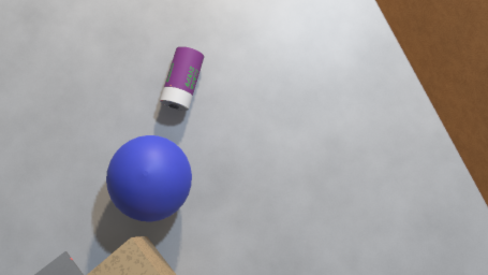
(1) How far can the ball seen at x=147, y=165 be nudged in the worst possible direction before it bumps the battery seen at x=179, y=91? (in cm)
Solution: 3
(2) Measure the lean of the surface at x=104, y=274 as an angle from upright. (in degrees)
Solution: 90
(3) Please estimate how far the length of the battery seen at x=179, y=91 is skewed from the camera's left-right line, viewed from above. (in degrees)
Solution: 75
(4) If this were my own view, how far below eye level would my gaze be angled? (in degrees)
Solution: 79
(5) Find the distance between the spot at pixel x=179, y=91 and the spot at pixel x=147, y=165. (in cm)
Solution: 8
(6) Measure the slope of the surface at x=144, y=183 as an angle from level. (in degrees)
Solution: 12
